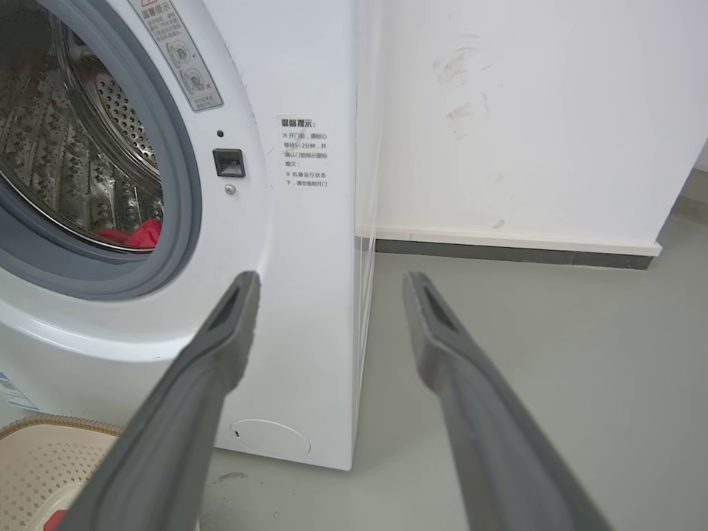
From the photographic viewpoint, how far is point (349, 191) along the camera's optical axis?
260 mm

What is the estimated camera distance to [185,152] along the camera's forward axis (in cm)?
27.8

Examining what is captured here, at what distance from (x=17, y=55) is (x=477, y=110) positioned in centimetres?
80.4

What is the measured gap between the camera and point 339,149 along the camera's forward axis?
241 millimetres

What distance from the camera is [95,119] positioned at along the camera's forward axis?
0.649 m

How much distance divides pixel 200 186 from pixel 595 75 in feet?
2.569

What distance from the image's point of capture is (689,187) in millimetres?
1157

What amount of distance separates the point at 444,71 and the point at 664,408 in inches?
29.25

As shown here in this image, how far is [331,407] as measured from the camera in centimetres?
43.4

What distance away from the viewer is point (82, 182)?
1.973ft

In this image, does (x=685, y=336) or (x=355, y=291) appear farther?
(x=685, y=336)

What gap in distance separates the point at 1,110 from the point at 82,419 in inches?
16.88

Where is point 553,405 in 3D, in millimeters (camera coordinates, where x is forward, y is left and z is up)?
(656, -348, -244)

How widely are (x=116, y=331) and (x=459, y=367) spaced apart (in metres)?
0.475

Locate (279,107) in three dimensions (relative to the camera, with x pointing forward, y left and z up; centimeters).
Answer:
(22.8, 4.8, 10.2)

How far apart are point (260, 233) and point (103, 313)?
258mm

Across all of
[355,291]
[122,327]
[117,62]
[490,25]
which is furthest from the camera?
[490,25]

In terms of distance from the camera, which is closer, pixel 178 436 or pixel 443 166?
pixel 178 436

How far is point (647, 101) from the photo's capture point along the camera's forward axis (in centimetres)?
72.3

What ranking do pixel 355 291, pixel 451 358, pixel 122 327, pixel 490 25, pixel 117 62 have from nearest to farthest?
pixel 451 358
pixel 117 62
pixel 355 291
pixel 122 327
pixel 490 25

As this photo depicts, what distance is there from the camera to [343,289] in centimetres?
31.6

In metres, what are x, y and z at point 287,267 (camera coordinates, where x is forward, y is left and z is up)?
(0.307, 0.057, -0.001)

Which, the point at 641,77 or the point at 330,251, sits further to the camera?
the point at 641,77
